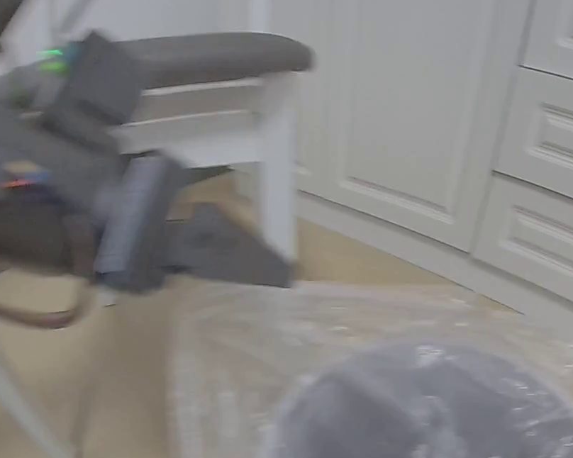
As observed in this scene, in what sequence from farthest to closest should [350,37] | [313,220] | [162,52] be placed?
[313,220] → [350,37] → [162,52]

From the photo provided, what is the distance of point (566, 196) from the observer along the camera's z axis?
1.668ft

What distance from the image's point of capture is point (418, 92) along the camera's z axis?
2.214 ft

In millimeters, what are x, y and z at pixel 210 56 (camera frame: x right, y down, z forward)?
(-55, -121, 265)

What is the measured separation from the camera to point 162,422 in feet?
1.572

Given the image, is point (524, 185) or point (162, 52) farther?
point (524, 185)

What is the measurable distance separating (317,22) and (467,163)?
17.55 inches

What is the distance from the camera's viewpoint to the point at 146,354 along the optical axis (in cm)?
61.2

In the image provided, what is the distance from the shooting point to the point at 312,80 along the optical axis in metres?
0.858

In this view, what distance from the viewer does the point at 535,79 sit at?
1.647 ft

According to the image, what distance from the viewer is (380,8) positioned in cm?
67.9

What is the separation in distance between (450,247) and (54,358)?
804 mm

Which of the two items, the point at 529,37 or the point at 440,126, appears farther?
the point at 440,126

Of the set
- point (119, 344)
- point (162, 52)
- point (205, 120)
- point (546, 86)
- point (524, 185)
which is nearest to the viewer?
point (162, 52)

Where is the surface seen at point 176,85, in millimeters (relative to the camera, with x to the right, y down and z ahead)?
(-81, -105, 278)

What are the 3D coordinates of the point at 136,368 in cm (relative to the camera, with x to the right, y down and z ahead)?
(-25.9, 21.3, 58.4)

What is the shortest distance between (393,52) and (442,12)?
11.9cm

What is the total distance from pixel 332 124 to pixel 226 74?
2.025ft

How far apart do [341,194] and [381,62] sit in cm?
31.5

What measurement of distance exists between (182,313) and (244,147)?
1.587 feet

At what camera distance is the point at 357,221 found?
901mm

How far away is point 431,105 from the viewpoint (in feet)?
2.166

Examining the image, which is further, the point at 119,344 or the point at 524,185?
the point at 119,344
